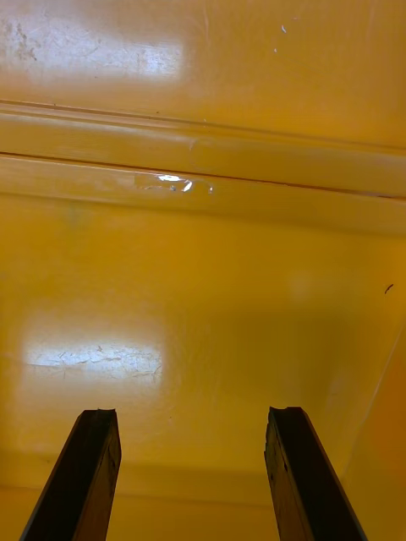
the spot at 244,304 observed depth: 8.7 in
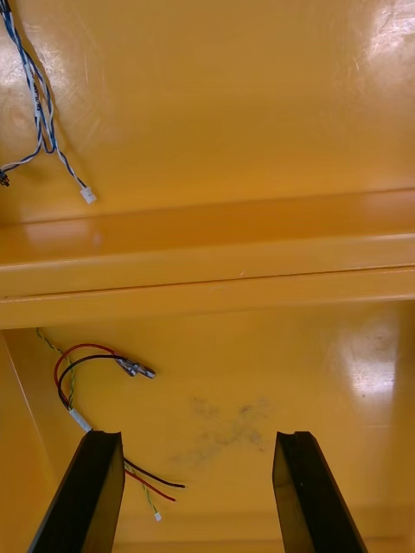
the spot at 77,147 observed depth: 7.2 in
